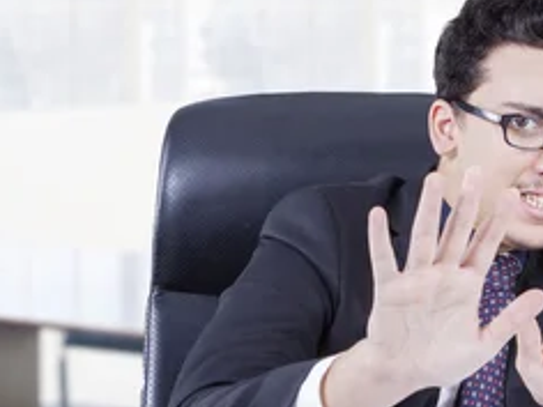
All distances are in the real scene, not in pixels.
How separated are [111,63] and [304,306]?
6950mm

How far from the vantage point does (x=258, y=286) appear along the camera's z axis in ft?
8.87

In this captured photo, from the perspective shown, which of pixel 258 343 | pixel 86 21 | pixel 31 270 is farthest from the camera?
pixel 86 21

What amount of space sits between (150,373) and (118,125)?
652 centimetres

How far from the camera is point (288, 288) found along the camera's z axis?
8.85 feet

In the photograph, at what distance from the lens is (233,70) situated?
33.1ft

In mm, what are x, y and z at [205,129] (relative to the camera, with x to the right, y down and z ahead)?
(-87, -98, 2985)

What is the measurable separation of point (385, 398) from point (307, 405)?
0.13 metres

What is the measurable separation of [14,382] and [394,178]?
377cm

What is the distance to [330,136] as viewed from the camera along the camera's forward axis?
9.81 ft

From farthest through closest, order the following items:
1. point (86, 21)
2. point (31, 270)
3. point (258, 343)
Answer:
point (86, 21)
point (31, 270)
point (258, 343)

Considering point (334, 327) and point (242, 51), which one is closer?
point (334, 327)

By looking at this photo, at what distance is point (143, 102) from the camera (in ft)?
31.6

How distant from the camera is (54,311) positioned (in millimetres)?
5334

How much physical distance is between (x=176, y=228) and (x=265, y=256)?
253mm

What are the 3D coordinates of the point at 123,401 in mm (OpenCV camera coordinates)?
(-542, 723, 8221)

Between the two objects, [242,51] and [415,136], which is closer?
[415,136]

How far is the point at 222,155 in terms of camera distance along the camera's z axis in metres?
2.97

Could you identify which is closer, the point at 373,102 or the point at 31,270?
the point at 373,102

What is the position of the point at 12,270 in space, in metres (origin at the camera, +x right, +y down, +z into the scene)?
(-0.71, 0.18, 6.17)

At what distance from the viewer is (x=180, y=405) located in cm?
261

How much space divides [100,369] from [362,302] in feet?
19.9

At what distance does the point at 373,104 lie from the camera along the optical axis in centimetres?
303
